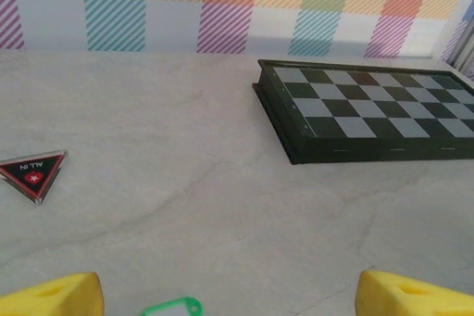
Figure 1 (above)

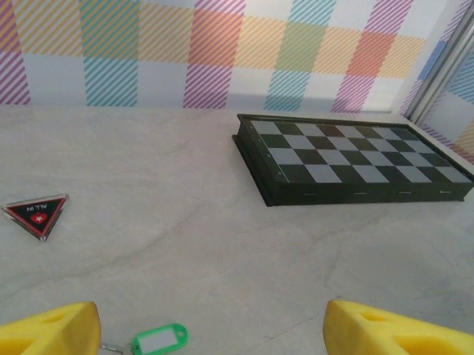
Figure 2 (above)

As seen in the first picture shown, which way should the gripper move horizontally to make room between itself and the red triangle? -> right
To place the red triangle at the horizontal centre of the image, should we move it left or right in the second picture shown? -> right
